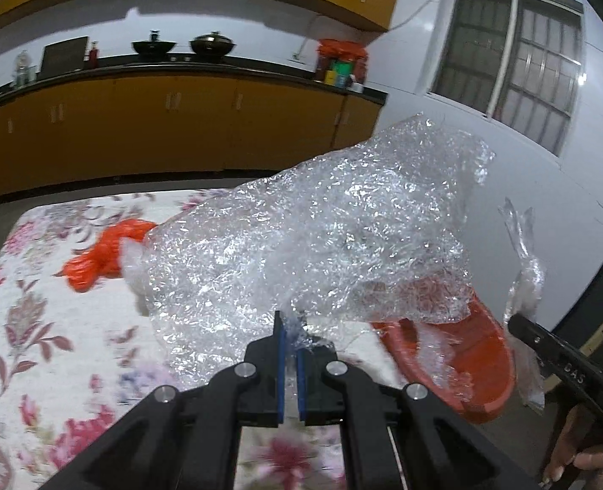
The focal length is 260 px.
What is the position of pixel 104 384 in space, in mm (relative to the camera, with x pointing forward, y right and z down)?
(163, -183, 129)

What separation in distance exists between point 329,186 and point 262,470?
220 millimetres

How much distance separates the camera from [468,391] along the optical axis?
346 millimetres

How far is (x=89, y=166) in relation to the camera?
115.5 cm

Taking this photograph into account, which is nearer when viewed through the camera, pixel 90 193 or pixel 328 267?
pixel 328 267

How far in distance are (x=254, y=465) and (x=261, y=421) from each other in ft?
0.534

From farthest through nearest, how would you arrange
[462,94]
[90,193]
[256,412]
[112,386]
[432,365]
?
1. [462,94]
2. [90,193]
3. [432,365]
4. [112,386]
5. [256,412]

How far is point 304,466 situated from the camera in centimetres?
16.1

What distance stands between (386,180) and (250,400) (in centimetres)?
11.6

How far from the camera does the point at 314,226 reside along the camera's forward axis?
0.400 feet

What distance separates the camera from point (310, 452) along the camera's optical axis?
6.82 inches

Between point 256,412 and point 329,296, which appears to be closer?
point 256,412

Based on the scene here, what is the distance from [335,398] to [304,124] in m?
1.870

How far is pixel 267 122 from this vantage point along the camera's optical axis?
1.581 metres

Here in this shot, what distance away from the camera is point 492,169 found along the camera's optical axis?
1.177 metres

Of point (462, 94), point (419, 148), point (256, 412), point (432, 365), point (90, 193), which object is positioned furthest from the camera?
point (462, 94)

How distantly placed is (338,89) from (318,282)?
1.923 metres

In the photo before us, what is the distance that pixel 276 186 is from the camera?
0.141 m

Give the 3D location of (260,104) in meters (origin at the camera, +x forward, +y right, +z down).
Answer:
(1.483, -0.254, -0.907)

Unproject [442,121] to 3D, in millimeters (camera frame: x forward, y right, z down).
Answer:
(1428, 963, -844)

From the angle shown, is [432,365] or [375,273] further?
[432,365]

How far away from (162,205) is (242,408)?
0.435 metres

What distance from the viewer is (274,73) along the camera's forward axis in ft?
4.562
